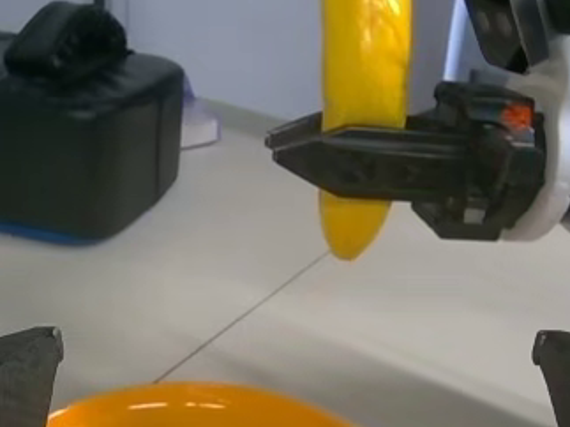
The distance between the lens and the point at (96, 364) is 38 cm.
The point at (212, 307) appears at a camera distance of 45 cm.
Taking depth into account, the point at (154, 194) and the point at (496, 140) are 38 cm apart.
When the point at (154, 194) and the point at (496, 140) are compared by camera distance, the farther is the point at (154, 194).
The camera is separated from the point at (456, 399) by 38 cm.
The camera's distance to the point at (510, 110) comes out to 27 cm.
